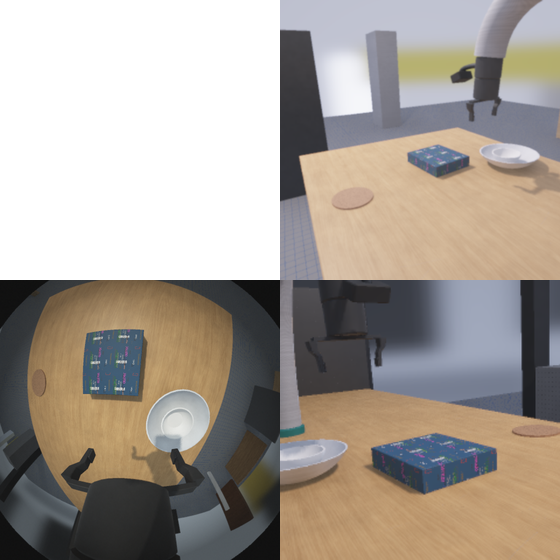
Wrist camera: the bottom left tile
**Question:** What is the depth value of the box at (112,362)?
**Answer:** I'd estimate 0.187 meters.

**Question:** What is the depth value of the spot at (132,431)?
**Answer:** I'd estimate 0.289 meters.

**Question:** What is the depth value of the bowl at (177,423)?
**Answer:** I'd estimate 0.266 meters.

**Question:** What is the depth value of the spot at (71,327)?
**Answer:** I'd estimate 0.163 meters.

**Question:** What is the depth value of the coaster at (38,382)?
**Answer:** I'd estimate 0.218 meters.

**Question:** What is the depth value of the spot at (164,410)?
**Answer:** I'd estimate 0.259 meters.

